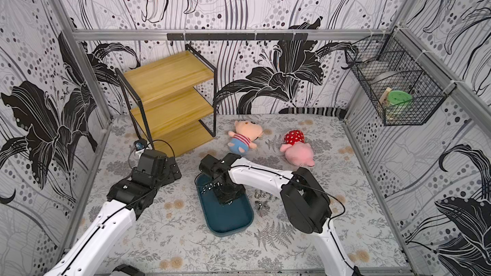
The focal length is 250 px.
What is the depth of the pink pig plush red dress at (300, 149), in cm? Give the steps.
Physical size ≈ 18.3 cm
Edge pixels: (284, 134), (315, 164)
Apparent size = √((315 − 284)² + (164 − 134)²) = 43 px
Depth = focal length × physical size / apparent size = 250 × 18.3 / 43 = 106.4 cm
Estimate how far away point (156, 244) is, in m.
0.86
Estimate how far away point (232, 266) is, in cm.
80.7
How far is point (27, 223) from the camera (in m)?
0.76
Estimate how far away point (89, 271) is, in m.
0.44
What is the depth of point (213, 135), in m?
1.13
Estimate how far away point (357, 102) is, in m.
1.18
